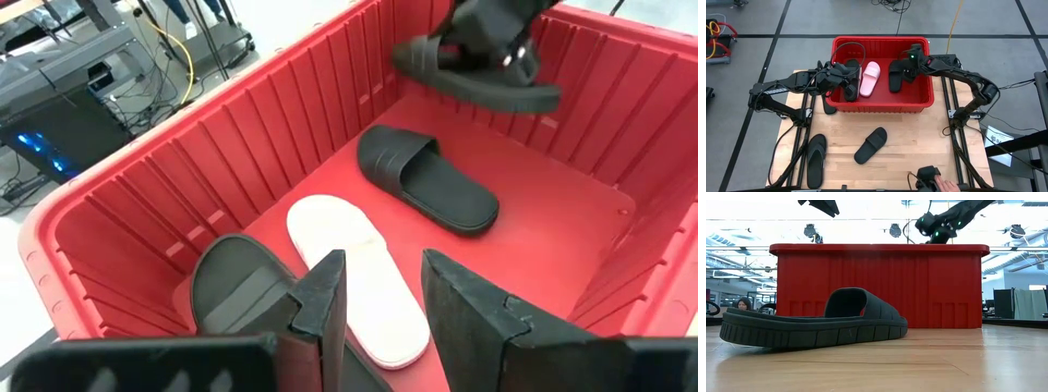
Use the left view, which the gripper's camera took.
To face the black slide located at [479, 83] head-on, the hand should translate 12.7cm right and 4.4cm up.
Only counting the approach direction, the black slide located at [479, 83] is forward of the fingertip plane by 30.6cm.
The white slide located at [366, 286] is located 30.9cm from the end effector's fingertips.
